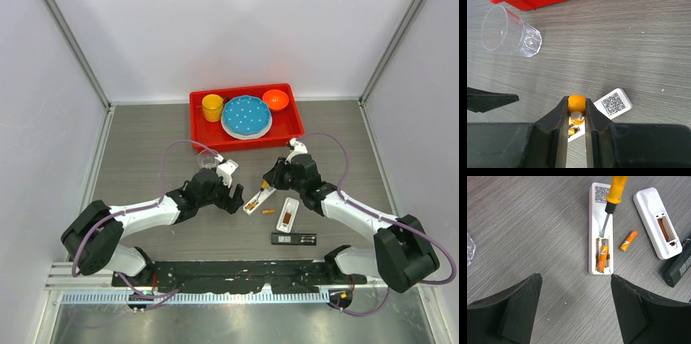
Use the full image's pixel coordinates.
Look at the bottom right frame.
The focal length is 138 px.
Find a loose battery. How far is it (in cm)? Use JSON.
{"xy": [628, 241], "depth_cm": 23.5}
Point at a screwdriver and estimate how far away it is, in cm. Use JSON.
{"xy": [616, 191], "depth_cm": 15.3}
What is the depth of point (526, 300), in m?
0.108
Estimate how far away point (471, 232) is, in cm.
19.5
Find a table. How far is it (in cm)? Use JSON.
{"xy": [519, 228], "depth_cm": 20.9}
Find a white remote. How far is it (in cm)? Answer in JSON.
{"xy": [596, 218], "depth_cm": 21.4}
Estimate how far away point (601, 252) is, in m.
0.211
